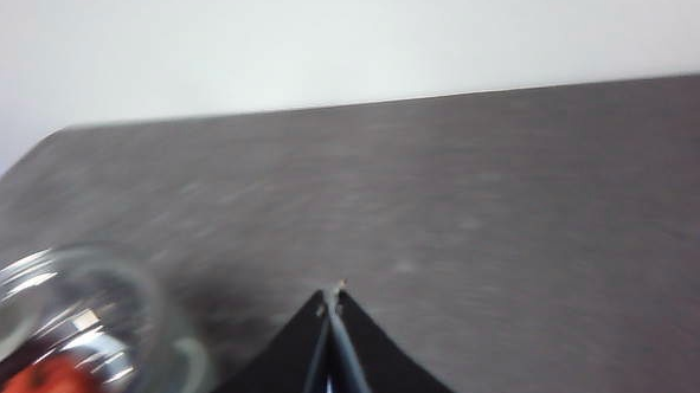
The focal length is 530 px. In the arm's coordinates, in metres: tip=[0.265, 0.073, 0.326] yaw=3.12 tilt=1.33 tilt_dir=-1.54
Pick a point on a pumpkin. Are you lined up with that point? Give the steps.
Pumpkin: pixel (43, 387)
Where the gripper would land, going straight down: below the image
Gap right in the image: about -0.269 m
Gap up in the image: about 0.159 m
Image right, in the arm's axes = (cos(yaw), sin(yaw)) = (cos(3.12), sin(3.12)) = (-1.000, 0.022)
Image up, in the arm's axes = (-sin(yaw), cos(yaw)) = (-0.022, -1.000)
Move = gap right * image right + gap up * image up = -0.269 * (-1.000, 0.022) + 0.159 * (-0.022, -1.000) = (0.266, -0.165) m
New position = tip + move = (0.265, 0.073) + (0.266, -0.165) = (0.531, -0.092) m
Distance to move = sqrt(0.266^2 + (-0.165)^2) = 0.313 m
Lined up (within 0.02 m)? 0.313 >= 0.02, so no
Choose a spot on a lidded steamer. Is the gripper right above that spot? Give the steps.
Lidded steamer: pixel (62, 321)
Where the gripper would land, going straight down: below the image
Gap right in the image: about -0.297 m
Gap up in the image: about 0.244 m
Image right, in the arm's axes = (cos(yaw), sin(yaw)) = (cos(3.12), sin(3.12)) = (-1.000, 0.022)
Image up, in the arm's axes = (-sin(yaw), cos(yaw)) = (-0.022, -1.000)
Move = gap right * image right + gap up * image up = -0.297 * (-1.000, 0.022) + 0.244 * (-0.022, -1.000) = (0.292, -0.251) m
New position = tip + move = (0.265, 0.073) + (0.292, -0.251) = (0.557, -0.178) m
Distance to move = sqrt(0.292^2 + (-0.251)^2) = 0.385 m
Lined up (within 0.02 m)? 0.385 >= 0.02, so no
